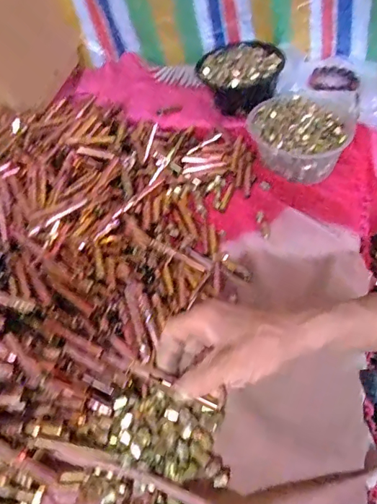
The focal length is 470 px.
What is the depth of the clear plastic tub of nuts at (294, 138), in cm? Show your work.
Edges: (245, 128), (356, 128)
Actual size ≈ 17.6 cm
Apparent size = 356 - 245 = 111 px
Depth = focal length · actual size / apparent size = 470 · 17.6 / 111 = 74.5 cm
